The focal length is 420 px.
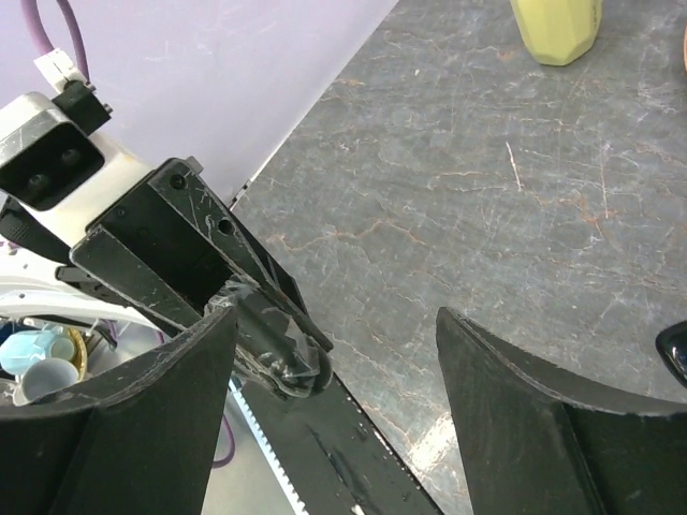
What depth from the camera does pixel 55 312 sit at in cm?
46.6

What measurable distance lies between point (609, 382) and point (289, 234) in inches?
16.98

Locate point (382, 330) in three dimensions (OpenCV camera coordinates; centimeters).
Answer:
(4.7, 8.2, 47.8)

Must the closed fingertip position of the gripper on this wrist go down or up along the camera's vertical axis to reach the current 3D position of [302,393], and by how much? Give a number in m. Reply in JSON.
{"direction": "down", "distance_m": 0.038}

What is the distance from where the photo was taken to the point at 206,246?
0.771ft

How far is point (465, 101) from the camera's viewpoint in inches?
21.18

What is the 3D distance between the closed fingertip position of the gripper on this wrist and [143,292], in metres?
0.109

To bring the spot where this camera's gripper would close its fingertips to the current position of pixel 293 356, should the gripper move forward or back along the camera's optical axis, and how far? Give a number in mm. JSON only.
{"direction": "forward", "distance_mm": 31}

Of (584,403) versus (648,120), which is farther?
(648,120)

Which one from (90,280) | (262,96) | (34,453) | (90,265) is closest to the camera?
(34,453)

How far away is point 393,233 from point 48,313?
40.8 cm

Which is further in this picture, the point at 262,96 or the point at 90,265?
the point at 262,96

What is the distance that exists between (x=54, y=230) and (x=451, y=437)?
1.183 feet

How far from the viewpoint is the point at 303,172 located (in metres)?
0.660

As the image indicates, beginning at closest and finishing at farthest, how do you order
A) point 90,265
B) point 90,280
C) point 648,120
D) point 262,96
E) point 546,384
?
1. point 546,384
2. point 90,265
3. point 90,280
4. point 648,120
5. point 262,96

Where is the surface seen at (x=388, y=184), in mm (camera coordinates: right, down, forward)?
(61, -98, 555)

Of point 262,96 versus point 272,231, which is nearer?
point 272,231

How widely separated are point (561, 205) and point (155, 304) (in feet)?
1.273

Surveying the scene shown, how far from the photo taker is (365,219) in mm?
554

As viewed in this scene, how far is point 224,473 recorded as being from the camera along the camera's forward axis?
1.700 feet

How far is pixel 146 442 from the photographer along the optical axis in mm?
80

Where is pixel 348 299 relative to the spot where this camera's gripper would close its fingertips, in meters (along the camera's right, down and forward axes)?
(0.010, 0.030, 0.371)

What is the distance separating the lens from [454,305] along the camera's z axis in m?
0.443

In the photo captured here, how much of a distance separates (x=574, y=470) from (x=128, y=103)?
0.714m

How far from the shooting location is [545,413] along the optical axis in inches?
2.79

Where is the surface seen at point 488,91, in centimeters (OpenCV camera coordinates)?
(18.5, -20.9, 52.2)

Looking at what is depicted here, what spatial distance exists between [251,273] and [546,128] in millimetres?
400
